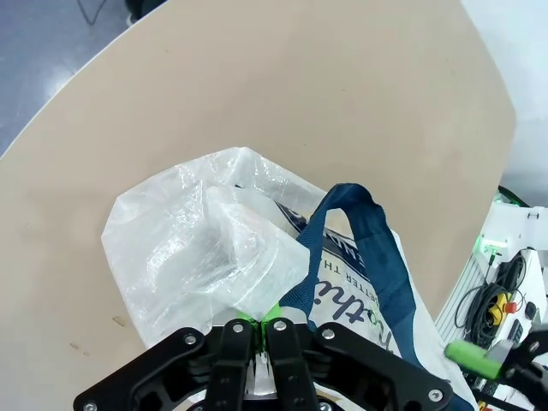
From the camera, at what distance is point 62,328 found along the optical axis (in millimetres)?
236

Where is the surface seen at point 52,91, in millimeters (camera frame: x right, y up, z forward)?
(-808, 433, 870)

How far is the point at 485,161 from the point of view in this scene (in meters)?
0.509

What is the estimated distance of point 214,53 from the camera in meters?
0.285

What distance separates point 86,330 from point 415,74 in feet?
1.757

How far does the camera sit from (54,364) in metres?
0.230

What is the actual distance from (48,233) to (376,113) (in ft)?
1.299

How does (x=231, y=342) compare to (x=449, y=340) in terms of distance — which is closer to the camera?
(x=231, y=342)

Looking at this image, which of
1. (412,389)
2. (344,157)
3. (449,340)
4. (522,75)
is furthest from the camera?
(522,75)

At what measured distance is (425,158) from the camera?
1.380ft

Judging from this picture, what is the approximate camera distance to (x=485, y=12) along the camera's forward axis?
79.9 cm

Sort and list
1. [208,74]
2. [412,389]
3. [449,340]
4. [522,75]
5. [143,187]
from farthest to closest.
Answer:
[522,75], [449,340], [208,74], [143,187], [412,389]

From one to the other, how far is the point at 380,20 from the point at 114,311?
0.497 meters

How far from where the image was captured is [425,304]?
1.459 feet

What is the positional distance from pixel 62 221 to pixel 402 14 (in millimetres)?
533

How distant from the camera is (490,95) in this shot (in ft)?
1.709

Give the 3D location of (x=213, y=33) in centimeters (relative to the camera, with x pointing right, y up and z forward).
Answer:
(-6.2, 18.2, 28.2)

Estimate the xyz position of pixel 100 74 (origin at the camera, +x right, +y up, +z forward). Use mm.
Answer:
(-162, 126, 240)

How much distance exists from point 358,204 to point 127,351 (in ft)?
0.867

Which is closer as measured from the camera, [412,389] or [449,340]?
[412,389]

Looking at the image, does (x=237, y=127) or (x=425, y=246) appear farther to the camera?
(x=425, y=246)

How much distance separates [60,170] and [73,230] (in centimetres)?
5.6

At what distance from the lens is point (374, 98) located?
1.225ft
